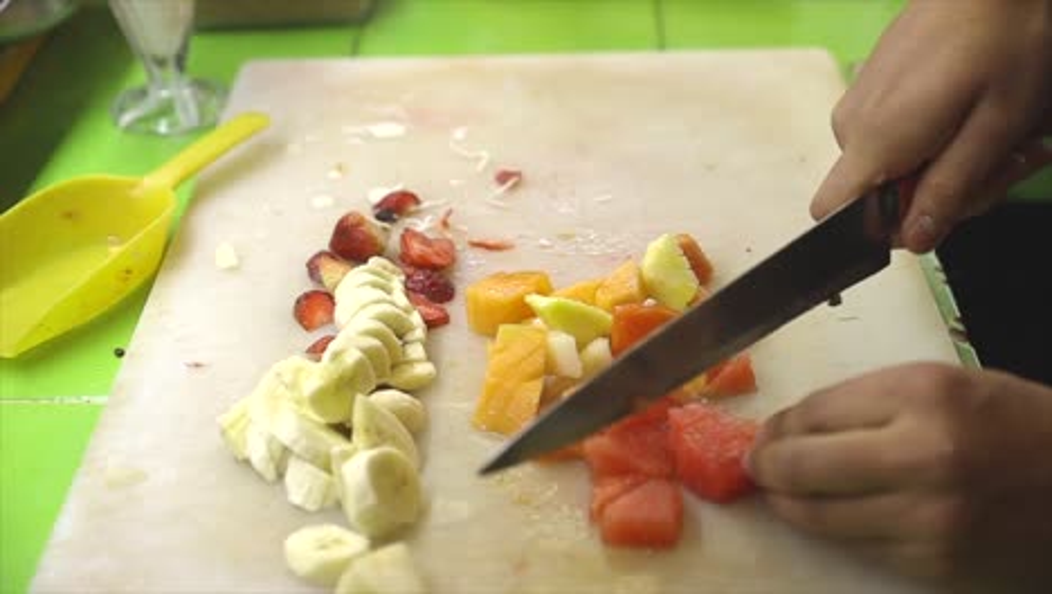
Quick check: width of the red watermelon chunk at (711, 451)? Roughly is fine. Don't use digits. four centimetres
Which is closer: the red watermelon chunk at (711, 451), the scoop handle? the red watermelon chunk
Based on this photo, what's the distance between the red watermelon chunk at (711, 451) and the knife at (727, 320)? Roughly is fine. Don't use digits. five centimetres
